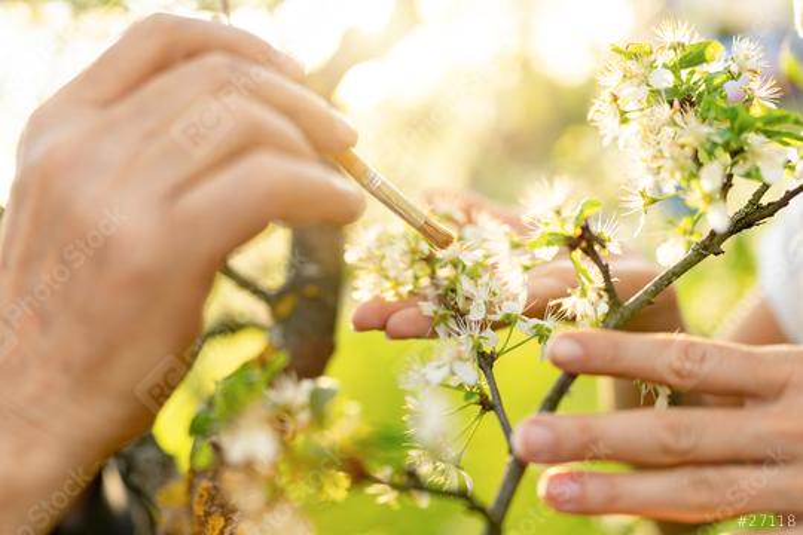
Verify: width of the blossom cluster at (452, 289) > 90 millimetres?
(a) No
(b) Yes
=> a
Please determine how far apart the blossom cluster at (452, 289) and the paintbrush at (393, 198) are.
(a) 20 millimetres
(b) 39 millimetres
(c) 14 millimetres
(d) 28 millimetres
=> b
